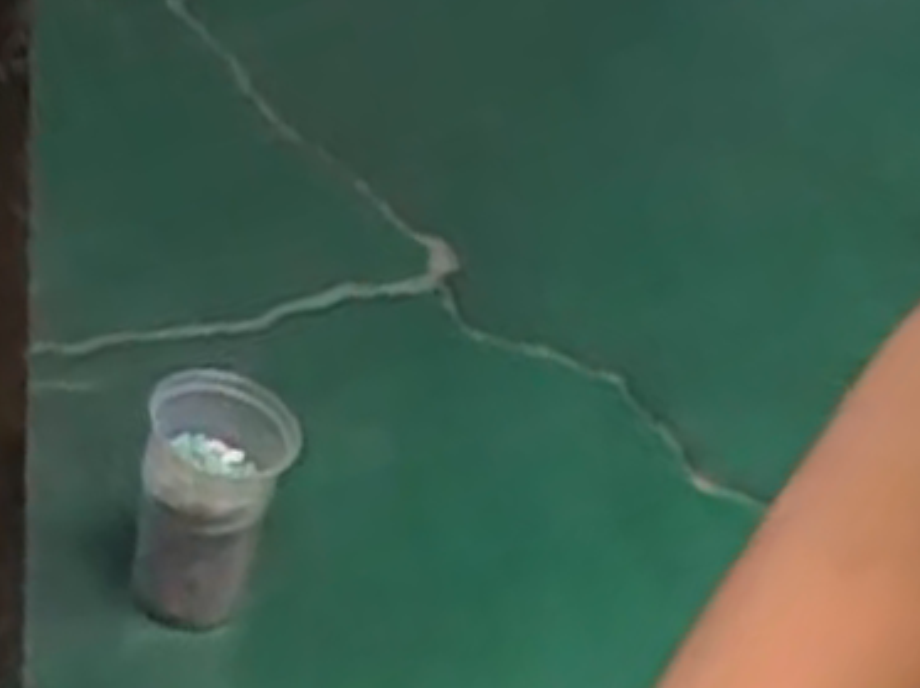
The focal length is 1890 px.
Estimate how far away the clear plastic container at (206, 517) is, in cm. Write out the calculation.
Endpoints: (232, 373), (197, 632)
Physical size ≈ 20.6 cm
Size in pixels = √((232 - 197)² + (632 - 373)²) = 261 px
Depth = focal length · physical size / size in pixels = 1890 · 20.6 / 261 = 149.2 cm
